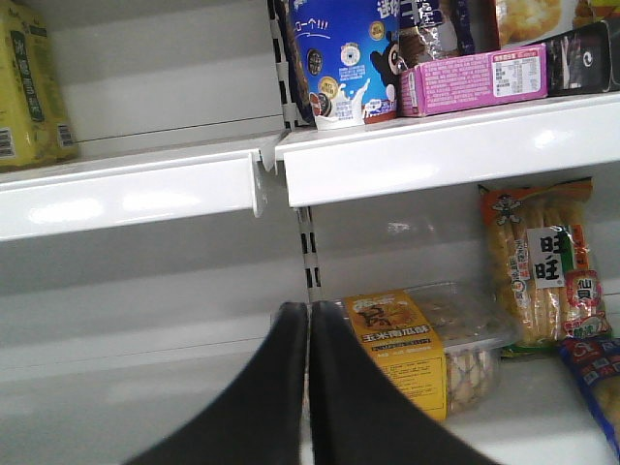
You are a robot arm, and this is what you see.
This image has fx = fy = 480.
(1) closer to camera: the pink box located at (475, 78) or the yellow label located at (417, 350)?
Solution: pink box
(2) How do the surface at (340, 108) and the surface at (451, 390) compare, which is closer to the camera?
Solution: surface at (340, 108)
(3) The blue cup located at (339, 58) — depth, in centimeters? Digits only.
Solution: 36.1
(4) Is the surface at (263, 194) nearer to the camera than the surface at (383, 448), or the other way round?
Solution: surface at (383, 448)
(5) Check which of the surface at (243, 154) and the surface at (389, 224) is farther from the camera.
Solution: surface at (389, 224)
(6) Using depth, how far is the blue cup located at (339, 58) from the pink box located at (475, 78), in centimeters? Digits only.
Solution: 9.9
